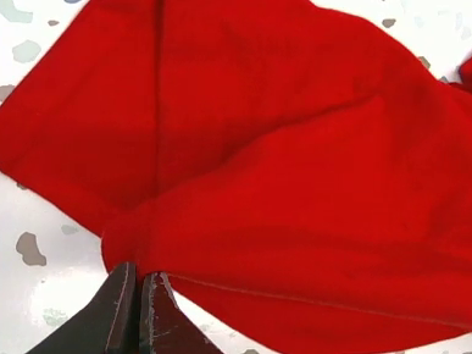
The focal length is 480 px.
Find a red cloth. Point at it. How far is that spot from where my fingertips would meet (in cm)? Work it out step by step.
Where the fingertips would meet: pixel (140, 275), depth ≈ 14.8 cm
Red cloth: pixel (254, 147), depth ≈ 26.4 cm
Ahead = object depth - fingertip depth = 26.4 - 14.8 = 11.6 cm
Right of the fingertips ≈ 5.7 cm
Down from the fingertips ≈ -5.2 cm
Distance = √(ahead² + right² + down²) = √(11.6² + 5.7² + (-5.2)²) = 13.9 cm
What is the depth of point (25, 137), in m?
0.234
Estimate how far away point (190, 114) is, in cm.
25.7
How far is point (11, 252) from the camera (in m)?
0.240
